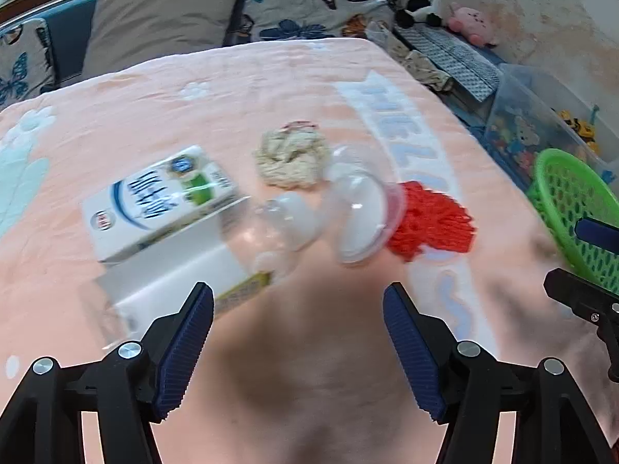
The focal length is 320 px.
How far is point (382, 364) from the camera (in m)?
0.187
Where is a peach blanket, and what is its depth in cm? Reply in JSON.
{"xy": [307, 397], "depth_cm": 17.1}
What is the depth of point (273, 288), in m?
0.218
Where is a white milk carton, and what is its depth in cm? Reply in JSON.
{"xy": [159, 204], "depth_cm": 20.4}
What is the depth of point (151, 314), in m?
0.197
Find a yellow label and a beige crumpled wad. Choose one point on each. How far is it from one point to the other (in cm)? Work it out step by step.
Yellow label: pixel (244, 293), depth ≈ 19.7 cm
Beige crumpled wad: pixel (291, 158), depth ≈ 25.3 cm
Gap in the image plane ≈ 9.8 cm
Depth gap = 25.3 - 19.7 = 5.6 cm
Total distance = sqrt(gap in the image plane^2 + depth gap^2) = sqrt(9.8^2 + 5.6^2) = 11.3 cm
